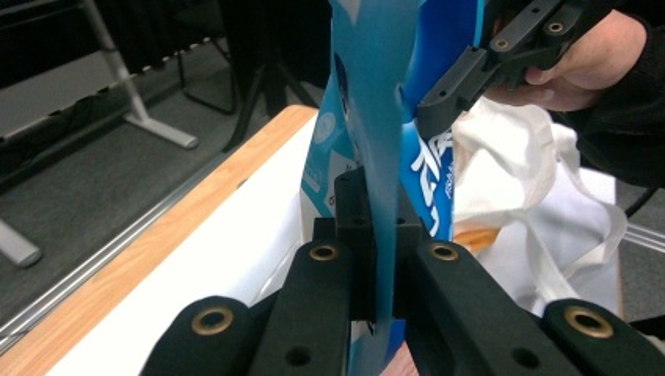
Guess how far the pouch at (369,94) is from the lens. Give it in inches. Return JSON.

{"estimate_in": 2.8}

Are the camera and point (256,345) less than 3 inches apart? Return JSON.

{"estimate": true}

Say the depth of point (308,296). Give it in inches. Return JSON.

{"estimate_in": 2.4}

Give me the depth of point (214,315). Give it in inches. Return JSON.

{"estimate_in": 2.3}

Could you tell me how far apart point (214,315) and the pouch at (369,94) really are (inches)? Return JSON.

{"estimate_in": 2.0}

From the camera, how far is point (36,99) (inches)? Return JSON.

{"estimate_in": 53.4}

Estimate the distance from the camera to point (135,177). Give it in inches. Return JSON.

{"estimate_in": 58.0}

